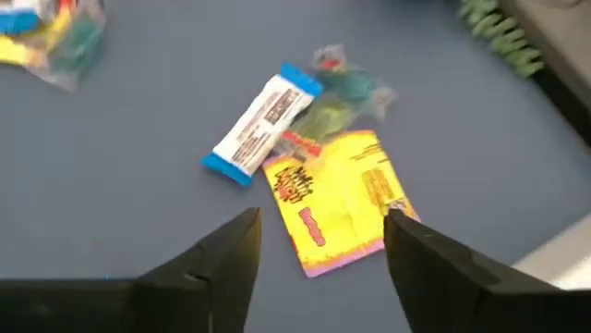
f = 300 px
the point at (x=283, y=269) z-depth ... 174 mm
the point at (x=364, y=60) camera range ... 234 mm
measured depth of the blue-and-white bar at (x=263, y=120) ... 194 mm
Euclidean distance the point at (x=223, y=303) to the blue-and-white bar at (x=263, y=120) ... 142 mm
camera range to the point at (x=41, y=67) ... 204 mm
depth reading for the point at (x=19, y=228) ... 167 mm
depth reading for the point at (x=223, y=303) ... 65 mm
range to the point at (x=456, y=183) ... 204 mm
